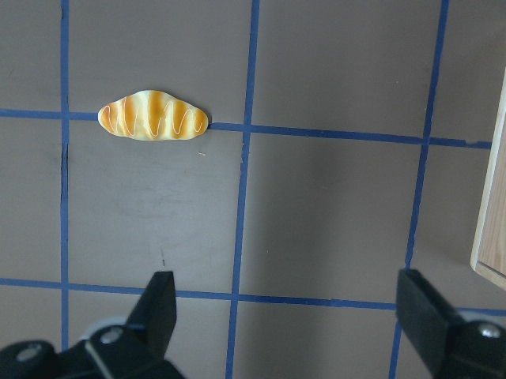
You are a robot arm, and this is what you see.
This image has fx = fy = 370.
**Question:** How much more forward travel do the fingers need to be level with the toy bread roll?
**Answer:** ~26.2 cm

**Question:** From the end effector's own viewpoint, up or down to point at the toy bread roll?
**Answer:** Up

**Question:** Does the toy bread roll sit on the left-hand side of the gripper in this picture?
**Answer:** Yes

